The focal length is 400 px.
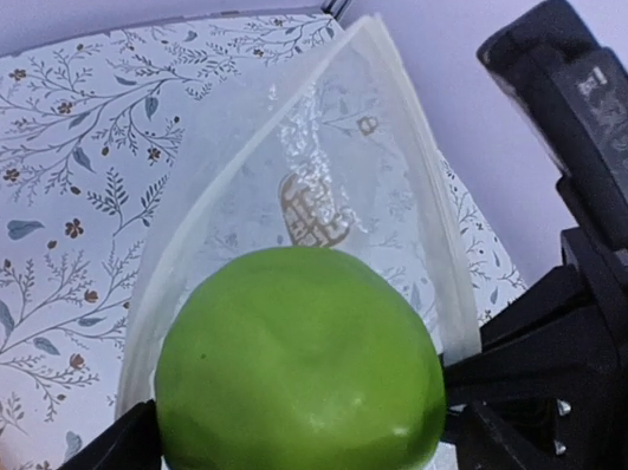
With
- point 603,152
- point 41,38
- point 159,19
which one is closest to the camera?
point 603,152

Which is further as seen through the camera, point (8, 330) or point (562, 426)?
point (8, 330)

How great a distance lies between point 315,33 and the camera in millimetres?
567

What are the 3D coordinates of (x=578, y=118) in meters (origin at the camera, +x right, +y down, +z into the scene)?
(0.049, -0.021, 0.061)

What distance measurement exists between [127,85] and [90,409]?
31.7 centimetres

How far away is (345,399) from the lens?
77 millimetres

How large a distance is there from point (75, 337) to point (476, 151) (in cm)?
57.8

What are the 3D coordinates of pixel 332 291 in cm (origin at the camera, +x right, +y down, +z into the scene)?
(0.4, 1.2, 8.9)

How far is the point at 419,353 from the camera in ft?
0.297

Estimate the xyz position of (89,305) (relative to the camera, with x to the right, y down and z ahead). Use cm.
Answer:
(-17.5, 5.6, 27.8)

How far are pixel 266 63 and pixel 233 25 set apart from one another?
0.079 meters

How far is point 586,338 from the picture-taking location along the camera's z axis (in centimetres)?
8.8

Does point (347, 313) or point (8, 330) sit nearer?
point (347, 313)

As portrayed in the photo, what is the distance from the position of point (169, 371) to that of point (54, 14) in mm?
454

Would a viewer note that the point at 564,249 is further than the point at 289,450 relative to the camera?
Yes

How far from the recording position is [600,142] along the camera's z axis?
61 millimetres

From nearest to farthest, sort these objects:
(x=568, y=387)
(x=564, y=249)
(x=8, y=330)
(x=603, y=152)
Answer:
1. (x=603, y=152)
2. (x=568, y=387)
3. (x=564, y=249)
4. (x=8, y=330)

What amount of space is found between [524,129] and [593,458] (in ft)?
1.724

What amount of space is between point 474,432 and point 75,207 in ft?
1.094

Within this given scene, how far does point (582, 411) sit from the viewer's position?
85 mm

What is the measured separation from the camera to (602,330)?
3.39 inches

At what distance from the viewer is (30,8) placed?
30.8cm

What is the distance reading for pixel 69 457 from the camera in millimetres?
224
